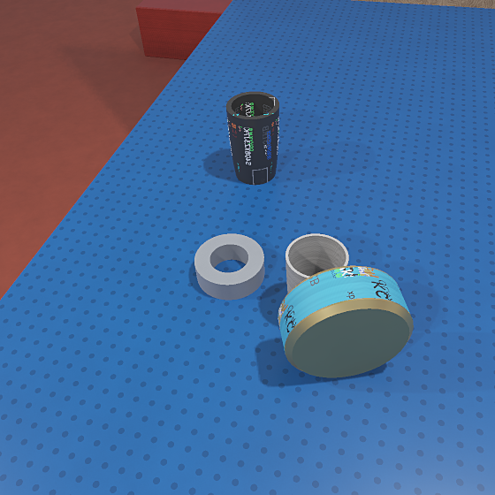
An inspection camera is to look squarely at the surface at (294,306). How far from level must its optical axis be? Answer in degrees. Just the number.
37
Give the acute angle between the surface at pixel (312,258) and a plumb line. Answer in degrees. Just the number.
3
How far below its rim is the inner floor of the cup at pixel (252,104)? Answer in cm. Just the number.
7
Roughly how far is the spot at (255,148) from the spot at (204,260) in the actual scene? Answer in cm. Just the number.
13
